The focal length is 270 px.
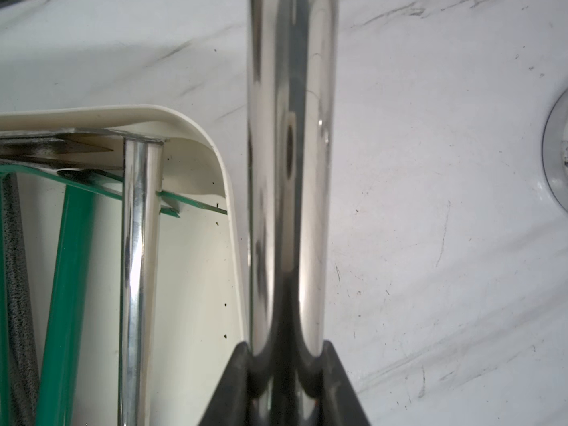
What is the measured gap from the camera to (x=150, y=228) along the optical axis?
0.573ft

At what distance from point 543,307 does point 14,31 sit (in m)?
0.569

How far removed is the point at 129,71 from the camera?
250 mm

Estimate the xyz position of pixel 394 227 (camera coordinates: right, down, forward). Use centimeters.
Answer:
(10.9, 1.3, 26.5)

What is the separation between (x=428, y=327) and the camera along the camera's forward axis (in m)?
0.269

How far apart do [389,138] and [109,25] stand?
11.17 inches

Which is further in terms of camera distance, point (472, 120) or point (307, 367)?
point (472, 120)

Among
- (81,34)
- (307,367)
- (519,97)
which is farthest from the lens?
(519,97)

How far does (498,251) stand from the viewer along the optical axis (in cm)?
27.1

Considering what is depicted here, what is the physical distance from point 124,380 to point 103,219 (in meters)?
0.128

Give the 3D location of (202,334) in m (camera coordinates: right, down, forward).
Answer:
(-0.076, 0.105, 0.256)

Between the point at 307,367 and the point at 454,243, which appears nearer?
the point at 307,367

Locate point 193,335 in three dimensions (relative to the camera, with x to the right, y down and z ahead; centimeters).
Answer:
(-8.4, 10.5, 25.5)

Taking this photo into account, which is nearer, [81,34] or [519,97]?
[81,34]

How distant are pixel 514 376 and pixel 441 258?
0.136 meters

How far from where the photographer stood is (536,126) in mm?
271

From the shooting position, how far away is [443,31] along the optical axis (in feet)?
0.865

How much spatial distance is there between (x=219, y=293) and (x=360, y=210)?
6.06 inches

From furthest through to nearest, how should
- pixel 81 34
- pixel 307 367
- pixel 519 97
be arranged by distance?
pixel 519 97 > pixel 81 34 > pixel 307 367

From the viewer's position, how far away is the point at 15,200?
0.744 feet

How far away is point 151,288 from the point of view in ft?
0.611

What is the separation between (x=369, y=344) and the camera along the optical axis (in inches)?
10.48

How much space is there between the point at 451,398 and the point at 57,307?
0.362m
